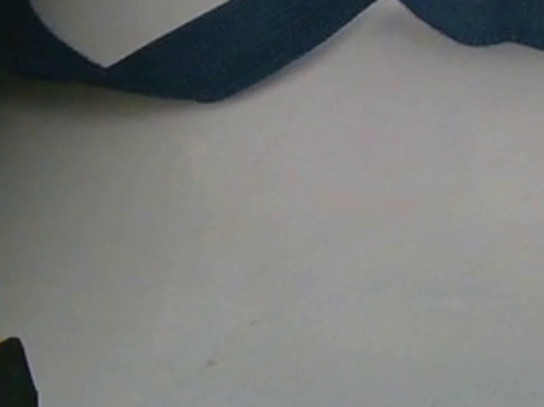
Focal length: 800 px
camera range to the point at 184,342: 19.4 cm
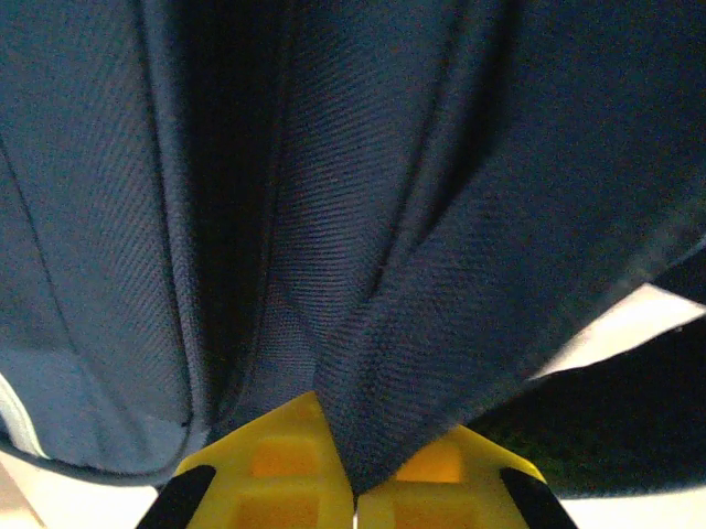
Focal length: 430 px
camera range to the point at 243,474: 6.2 cm
